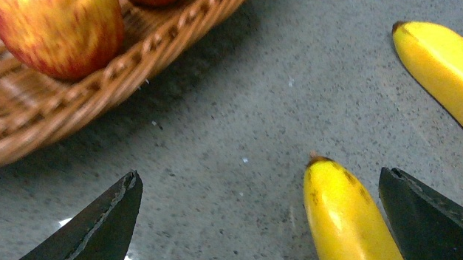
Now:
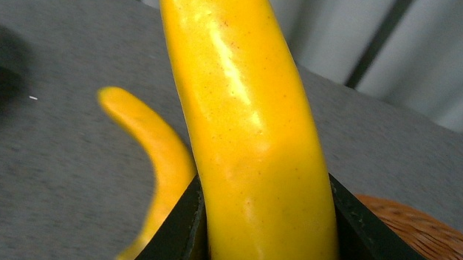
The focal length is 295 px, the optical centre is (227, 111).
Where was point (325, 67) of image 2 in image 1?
out of view
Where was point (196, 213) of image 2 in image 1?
on the gripper
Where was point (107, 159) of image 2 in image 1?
[410, 128]
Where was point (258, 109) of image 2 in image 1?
out of view
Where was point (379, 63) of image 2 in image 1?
out of view
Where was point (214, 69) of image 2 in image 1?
moved
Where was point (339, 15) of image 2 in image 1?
out of view
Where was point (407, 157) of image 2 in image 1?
out of view
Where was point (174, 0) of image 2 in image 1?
moved
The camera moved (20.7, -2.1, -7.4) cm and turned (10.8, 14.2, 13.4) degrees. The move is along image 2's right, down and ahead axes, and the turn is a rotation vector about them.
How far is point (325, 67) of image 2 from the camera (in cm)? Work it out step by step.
In image 1: out of view, so can't triangulate
Depth by eye ≈ 43.9 cm
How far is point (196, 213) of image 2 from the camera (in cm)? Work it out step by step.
In image 1: it moves with the camera, so can't triangulate
Depth by eye ≈ 7.4 cm
